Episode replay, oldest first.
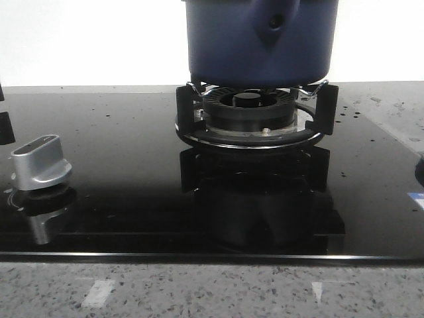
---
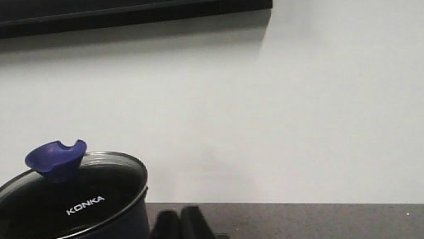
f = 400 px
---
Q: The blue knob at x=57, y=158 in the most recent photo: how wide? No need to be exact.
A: 0.06 meters
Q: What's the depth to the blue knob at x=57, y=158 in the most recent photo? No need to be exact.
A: 0.41 meters
